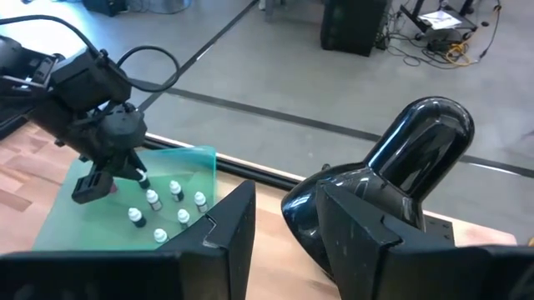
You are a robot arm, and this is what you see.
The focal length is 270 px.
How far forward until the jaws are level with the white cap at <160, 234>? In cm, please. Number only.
24.6
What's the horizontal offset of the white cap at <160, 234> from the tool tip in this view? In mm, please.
left: 173
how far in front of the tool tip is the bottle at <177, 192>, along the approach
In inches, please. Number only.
13.2
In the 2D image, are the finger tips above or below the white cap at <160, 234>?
above
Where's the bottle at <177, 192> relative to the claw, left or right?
left
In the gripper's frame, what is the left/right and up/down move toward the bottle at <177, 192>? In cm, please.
left: 17.2; down: 19.3
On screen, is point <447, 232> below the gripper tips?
yes
